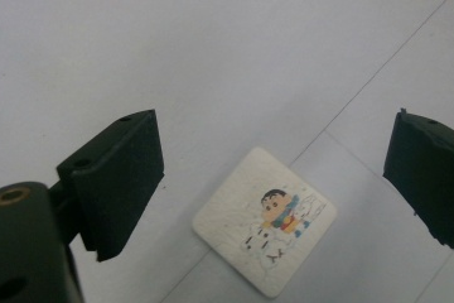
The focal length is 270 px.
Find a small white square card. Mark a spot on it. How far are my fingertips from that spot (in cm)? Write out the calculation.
Where the fingertips would meet: at (268, 139), depth: about 10.8 cm
Small white square card: at (266, 217), depth: about 14.2 cm
Forward = object depth - fingertip depth = 14.2 - 10.8 = 3.4 cm
Right of the fingertips: about 0.1 cm
Down from the fingertips: about 3.9 cm
Total distance = sqrt(forward^2 + right^2 + down^2) = sqrt(3.4^2 + 0.1^2 + 3.9^2) = 5.2 cm
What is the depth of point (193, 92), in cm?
16.5
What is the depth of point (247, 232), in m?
0.141
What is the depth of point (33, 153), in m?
0.158
